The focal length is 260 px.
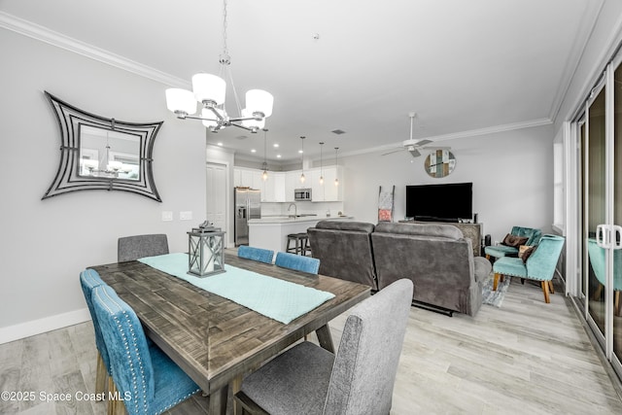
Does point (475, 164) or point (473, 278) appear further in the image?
point (475, 164)

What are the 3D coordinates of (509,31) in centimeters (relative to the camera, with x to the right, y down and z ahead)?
(186, -164, 239)

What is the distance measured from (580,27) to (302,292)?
11.0 feet

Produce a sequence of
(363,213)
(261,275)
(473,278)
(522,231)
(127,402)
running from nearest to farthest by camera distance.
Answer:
1. (127,402)
2. (261,275)
3. (473,278)
4. (522,231)
5. (363,213)

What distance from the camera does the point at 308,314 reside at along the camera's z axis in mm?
1161

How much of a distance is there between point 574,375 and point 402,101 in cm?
361

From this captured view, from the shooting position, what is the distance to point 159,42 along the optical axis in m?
2.57

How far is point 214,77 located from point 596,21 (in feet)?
10.4

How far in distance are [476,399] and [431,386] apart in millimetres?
262

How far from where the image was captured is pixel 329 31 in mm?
2408

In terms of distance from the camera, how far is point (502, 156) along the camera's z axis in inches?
205

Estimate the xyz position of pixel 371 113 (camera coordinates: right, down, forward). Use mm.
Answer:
(1064, -1651, 4484)

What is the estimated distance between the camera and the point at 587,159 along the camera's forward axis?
2783 millimetres

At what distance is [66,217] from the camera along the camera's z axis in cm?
256

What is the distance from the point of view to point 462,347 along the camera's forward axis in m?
2.20

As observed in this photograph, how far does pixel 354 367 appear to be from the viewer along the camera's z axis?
74 centimetres

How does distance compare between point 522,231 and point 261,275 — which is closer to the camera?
point 261,275

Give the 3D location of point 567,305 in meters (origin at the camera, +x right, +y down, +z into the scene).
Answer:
(3.07, 1.18, 3.07)

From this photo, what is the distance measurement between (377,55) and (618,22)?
177cm

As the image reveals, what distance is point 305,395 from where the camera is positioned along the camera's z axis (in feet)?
3.33

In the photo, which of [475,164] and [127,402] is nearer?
[127,402]

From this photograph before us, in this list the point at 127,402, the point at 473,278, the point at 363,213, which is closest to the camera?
the point at 127,402

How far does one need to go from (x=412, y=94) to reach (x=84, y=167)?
13.7 ft
